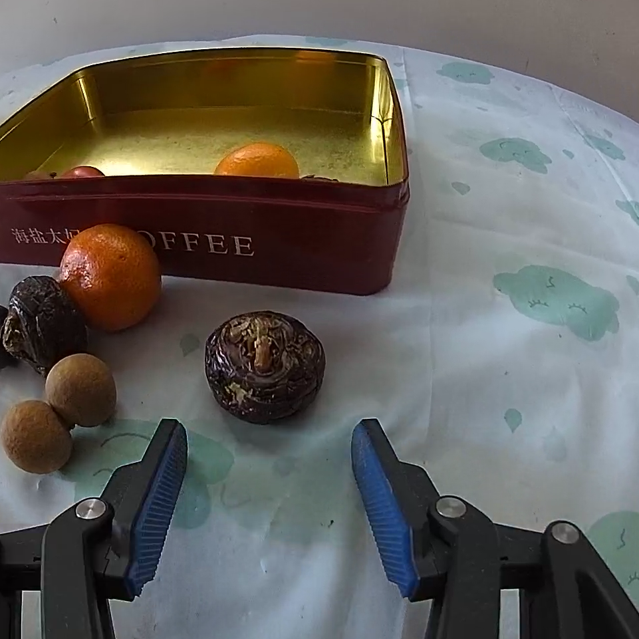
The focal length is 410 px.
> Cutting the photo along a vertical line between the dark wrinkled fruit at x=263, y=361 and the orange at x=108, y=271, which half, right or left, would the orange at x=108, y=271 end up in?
Left.
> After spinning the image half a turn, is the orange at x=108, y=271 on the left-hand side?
No.
